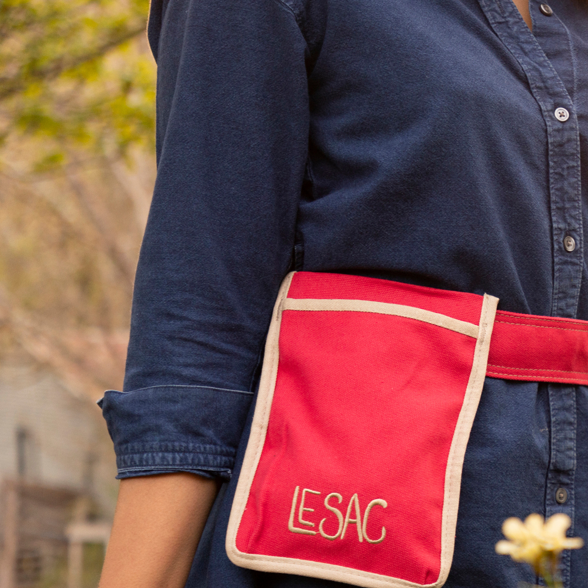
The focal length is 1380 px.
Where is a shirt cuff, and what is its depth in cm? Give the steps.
Position in the image: (176, 430)
Opposite edges: (108, 431), (243, 426)
Size in the image = √((243 − 108)² + (431 − 426)²) = 135 px
Actual size ≈ 9.8 cm
Depth = focal length × actual size ÷ size in the image = 1380 × 9.8 ÷ 135 = 100.2 cm
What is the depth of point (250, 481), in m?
1.01
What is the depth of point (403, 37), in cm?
102.2
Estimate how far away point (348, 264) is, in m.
1.04
